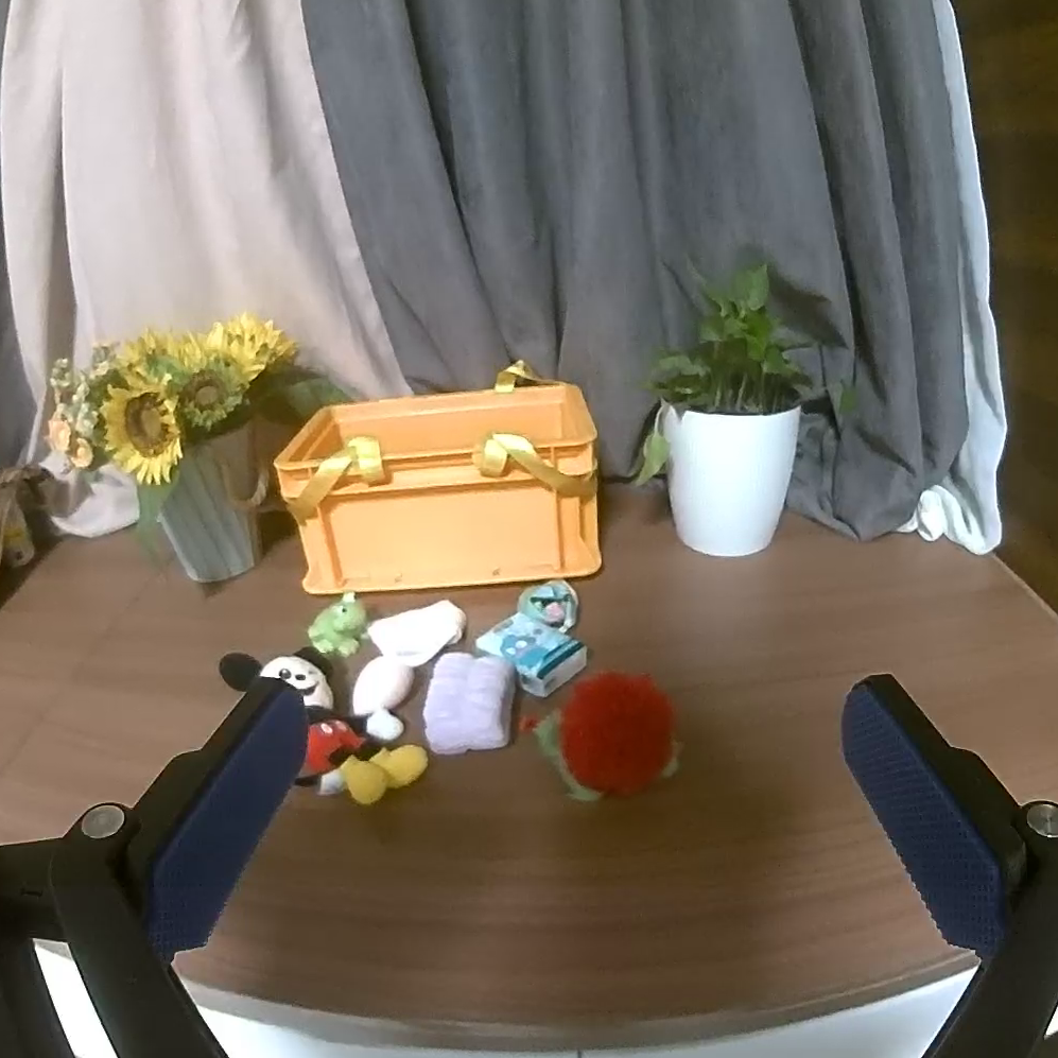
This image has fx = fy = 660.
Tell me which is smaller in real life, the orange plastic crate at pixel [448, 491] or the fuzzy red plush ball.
The fuzzy red plush ball

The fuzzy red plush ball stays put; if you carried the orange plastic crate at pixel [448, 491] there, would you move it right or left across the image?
Right

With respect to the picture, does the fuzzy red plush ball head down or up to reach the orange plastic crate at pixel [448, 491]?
Up

